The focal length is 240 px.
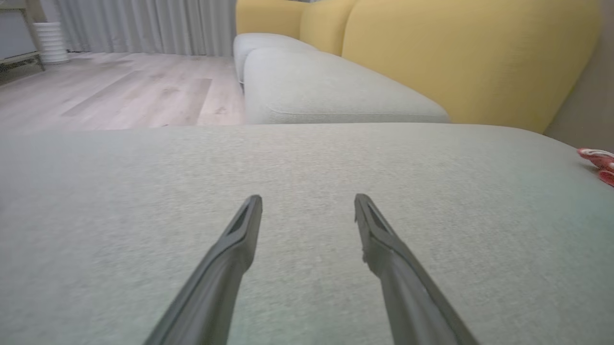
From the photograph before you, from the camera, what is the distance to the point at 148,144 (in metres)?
0.271

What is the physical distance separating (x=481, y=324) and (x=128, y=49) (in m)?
3.986

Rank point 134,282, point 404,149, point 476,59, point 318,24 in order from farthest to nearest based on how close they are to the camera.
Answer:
point 318,24
point 476,59
point 404,149
point 134,282

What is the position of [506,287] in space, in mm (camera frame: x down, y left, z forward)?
(71, -135, 153)

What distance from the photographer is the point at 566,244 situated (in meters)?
0.189

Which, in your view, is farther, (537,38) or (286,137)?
(537,38)

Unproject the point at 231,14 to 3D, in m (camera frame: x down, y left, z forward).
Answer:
(-2.130, 0.951, 2.880)

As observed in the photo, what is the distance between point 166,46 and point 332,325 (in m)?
3.792

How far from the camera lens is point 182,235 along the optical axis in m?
0.163

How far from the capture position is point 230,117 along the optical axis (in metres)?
1.366

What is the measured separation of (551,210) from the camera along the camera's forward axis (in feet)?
0.734

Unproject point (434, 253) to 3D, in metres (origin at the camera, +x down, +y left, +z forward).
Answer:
(0.052, -0.093, 0.169)

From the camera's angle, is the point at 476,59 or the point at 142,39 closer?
the point at 476,59

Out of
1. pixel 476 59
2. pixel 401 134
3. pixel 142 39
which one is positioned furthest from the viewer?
pixel 142 39

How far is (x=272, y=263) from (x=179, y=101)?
5.497 feet

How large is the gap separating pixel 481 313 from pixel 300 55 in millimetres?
1148

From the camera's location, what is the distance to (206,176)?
220mm

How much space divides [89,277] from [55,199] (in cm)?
10.0

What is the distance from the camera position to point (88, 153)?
0.244 meters

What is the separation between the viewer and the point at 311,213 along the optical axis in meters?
0.190

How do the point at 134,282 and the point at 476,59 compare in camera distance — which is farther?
the point at 476,59

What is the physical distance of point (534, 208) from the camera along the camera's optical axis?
22.3 centimetres

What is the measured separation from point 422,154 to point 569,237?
15.6cm
